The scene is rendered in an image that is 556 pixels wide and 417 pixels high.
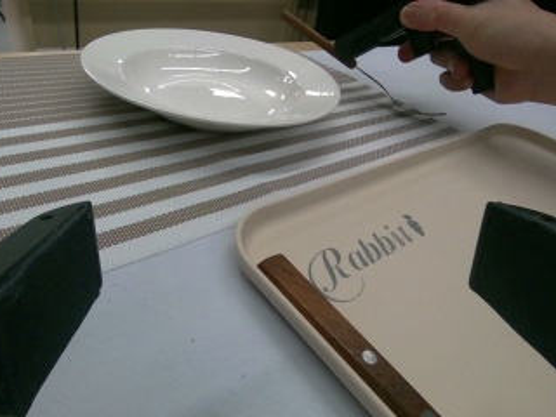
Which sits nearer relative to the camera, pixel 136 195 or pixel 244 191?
pixel 136 195

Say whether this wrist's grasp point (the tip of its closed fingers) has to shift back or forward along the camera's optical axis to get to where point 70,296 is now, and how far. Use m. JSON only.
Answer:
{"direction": "back", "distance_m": 0.037}

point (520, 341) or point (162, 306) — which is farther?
point (520, 341)

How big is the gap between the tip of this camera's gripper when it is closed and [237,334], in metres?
0.072

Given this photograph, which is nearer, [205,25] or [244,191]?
[244,191]

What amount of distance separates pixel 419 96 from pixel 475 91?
10.9 centimetres

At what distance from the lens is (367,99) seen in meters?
0.430

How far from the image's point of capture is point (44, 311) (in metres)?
0.066

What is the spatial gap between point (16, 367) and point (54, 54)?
1.306 ft

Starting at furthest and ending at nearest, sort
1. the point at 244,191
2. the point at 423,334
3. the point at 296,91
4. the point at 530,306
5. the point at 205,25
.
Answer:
1. the point at 205,25
2. the point at 296,91
3. the point at 244,191
4. the point at 423,334
5. the point at 530,306

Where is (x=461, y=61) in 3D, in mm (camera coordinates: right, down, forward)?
(168, -136, 363)

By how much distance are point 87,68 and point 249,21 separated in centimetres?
170.5

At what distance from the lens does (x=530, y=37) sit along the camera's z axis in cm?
31.8

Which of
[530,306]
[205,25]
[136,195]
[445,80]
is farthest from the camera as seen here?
[205,25]

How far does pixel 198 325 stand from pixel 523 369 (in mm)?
147

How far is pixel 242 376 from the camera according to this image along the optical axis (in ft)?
0.477

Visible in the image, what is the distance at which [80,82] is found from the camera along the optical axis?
1.044 ft

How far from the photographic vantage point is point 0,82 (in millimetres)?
290

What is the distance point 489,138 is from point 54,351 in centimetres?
42.2

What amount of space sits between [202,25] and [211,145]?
5.137ft

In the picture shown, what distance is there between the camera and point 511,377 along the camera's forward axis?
0.174 meters

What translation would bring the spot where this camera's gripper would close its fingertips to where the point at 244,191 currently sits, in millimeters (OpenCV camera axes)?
(-22, -13, 129)

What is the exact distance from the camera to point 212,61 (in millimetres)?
376

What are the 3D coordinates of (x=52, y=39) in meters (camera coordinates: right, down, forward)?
(-0.792, -0.597, 1.254)

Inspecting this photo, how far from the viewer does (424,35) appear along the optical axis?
362 millimetres

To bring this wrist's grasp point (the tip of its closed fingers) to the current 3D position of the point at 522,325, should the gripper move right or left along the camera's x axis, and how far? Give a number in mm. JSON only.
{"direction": "right", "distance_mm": 54}

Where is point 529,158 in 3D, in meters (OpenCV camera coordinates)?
(0.236, -0.047, 0.376)
